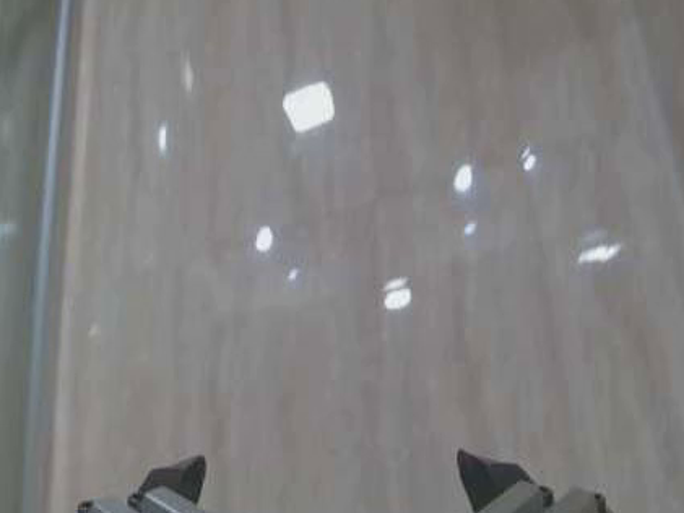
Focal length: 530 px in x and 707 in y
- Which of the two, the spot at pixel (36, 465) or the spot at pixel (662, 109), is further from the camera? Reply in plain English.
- I'd go with the spot at pixel (36, 465).
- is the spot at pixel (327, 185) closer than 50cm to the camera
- No
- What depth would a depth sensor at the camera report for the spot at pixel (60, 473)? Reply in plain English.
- Roughly 89.2cm.
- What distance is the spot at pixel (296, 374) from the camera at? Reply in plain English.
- Looks like 81.7cm.
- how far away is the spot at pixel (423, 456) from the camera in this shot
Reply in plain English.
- Somewhere near 72.7cm.
